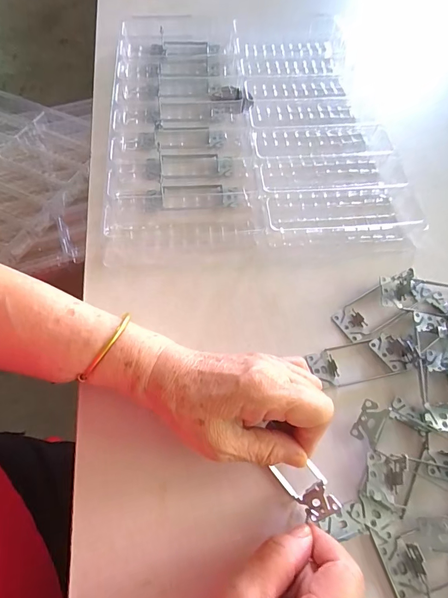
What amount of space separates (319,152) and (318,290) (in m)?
0.196

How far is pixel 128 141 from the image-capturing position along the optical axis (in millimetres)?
456

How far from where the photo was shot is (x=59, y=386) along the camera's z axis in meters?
1.143

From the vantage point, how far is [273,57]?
52.6 centimetres

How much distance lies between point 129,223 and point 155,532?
0.295 m

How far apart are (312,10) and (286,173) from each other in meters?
0.488

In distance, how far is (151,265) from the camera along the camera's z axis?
38.0 centimetres

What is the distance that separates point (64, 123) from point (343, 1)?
1.969 ft

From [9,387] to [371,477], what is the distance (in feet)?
3.751

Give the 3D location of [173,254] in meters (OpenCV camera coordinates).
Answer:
(-0.054, -0.047, 0.386)

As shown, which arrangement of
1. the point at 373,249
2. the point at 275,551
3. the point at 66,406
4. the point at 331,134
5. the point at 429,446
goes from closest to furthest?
1. the point at 275,551
2. the point at 429,446
3. the point at 373,249
4. the point at 331,134
5. the point at 66,406

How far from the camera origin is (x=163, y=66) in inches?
20.15

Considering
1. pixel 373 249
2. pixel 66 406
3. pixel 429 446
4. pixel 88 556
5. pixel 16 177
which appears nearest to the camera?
pixel 88 556

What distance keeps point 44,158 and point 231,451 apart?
28.20 inches

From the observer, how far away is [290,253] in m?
0.386

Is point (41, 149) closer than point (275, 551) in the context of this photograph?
No

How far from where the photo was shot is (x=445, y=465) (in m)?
0.286

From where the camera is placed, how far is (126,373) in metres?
0.265

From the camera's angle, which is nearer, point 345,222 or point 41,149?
point 345,222

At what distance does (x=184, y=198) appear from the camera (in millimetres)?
413

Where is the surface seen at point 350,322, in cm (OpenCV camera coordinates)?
(12.2, 2.3, 34.7)

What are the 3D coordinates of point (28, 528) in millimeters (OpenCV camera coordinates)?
(-171, 202, 315)
